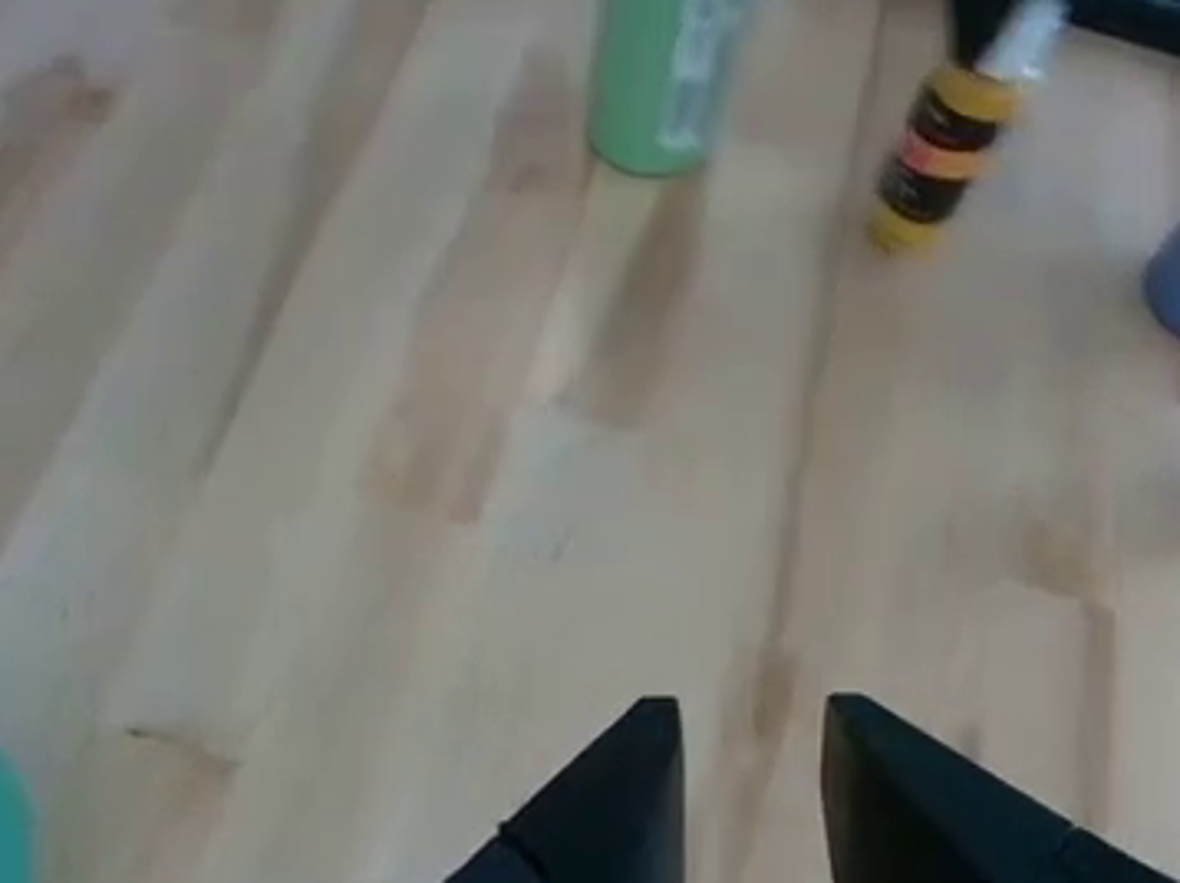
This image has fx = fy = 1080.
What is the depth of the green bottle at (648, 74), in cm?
40.0
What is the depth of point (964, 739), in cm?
34.6
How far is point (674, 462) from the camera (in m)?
0.371
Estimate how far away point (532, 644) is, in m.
0.336
